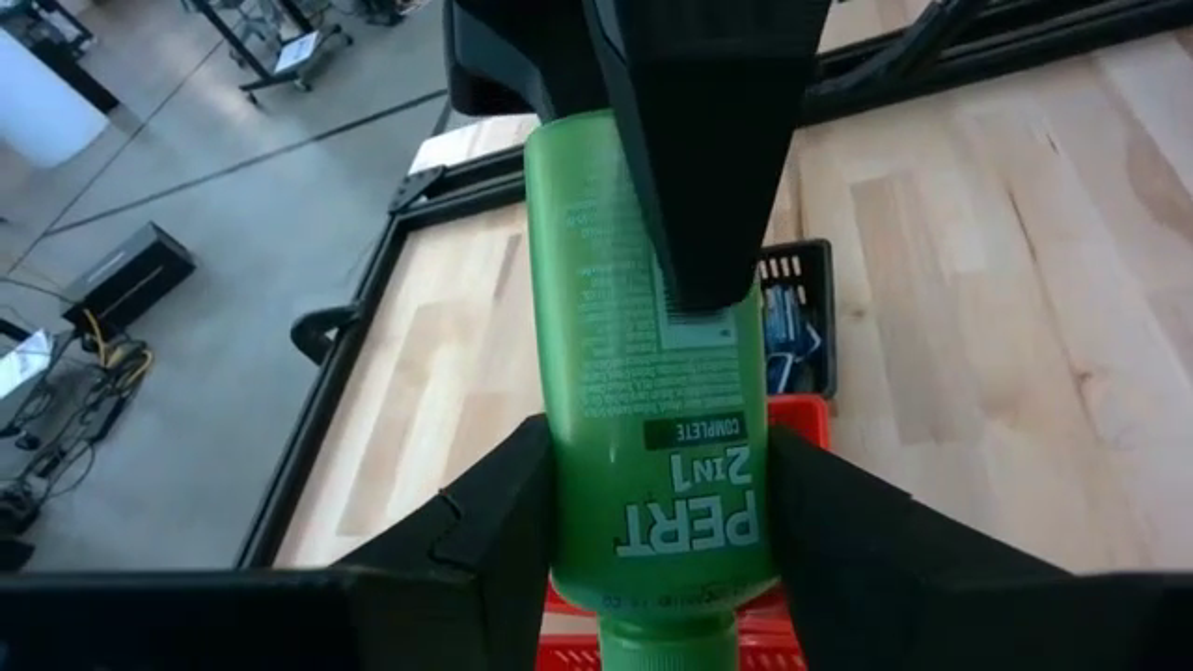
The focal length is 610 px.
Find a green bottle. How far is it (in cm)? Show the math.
Position in the image: (647, 369)
Edges: (544, 399), (763, 384)
Size in pixels = √((763 - 544)² + (399 - 384)²) = 220 px
True size ≈ 3.5 cm
Distance from the camera = focal length × true size / size in pixels = 610 × 3.5 / 220 = 9.7 cm
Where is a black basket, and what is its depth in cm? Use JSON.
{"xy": [796, 261], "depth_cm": 37.6}
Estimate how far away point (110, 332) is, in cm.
293.7
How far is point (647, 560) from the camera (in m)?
0.09
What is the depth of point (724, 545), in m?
0.09
